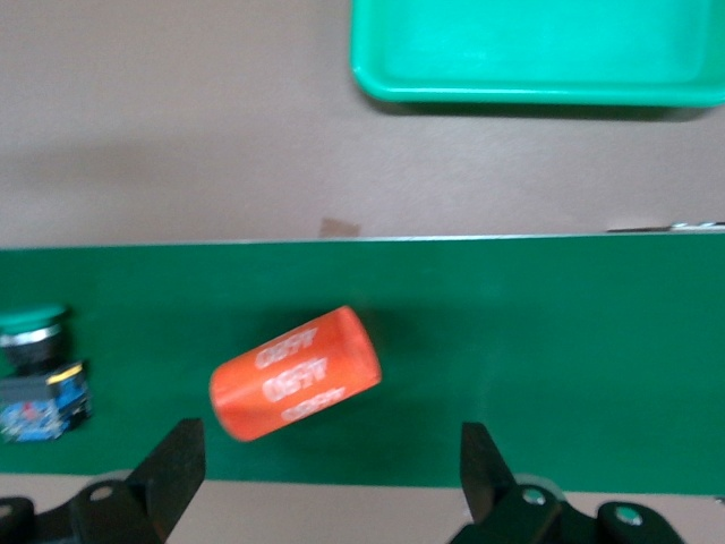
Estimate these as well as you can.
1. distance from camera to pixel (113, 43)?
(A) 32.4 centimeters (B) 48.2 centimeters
(A) 32.4 centimeters
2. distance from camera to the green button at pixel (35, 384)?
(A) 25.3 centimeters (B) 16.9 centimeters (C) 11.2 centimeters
(A) 25.3 centimeters
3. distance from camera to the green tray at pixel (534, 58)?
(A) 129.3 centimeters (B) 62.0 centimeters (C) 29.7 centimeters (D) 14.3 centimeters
(C) 29.7 centimeters
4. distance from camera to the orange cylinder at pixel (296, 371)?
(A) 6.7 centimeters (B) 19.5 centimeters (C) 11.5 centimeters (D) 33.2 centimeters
(B) 19.5 centimeters
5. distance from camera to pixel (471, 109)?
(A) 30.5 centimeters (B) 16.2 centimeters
(A) 30.5 centimeters
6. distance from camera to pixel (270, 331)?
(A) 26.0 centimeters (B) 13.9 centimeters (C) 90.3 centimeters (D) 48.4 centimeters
(A) 26.0 centimeters
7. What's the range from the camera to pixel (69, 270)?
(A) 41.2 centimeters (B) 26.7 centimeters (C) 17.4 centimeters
(B) 26.7 centimeters
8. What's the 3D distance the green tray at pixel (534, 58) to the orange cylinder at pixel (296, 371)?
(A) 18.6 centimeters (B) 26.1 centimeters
(B) 26.1 centimeters
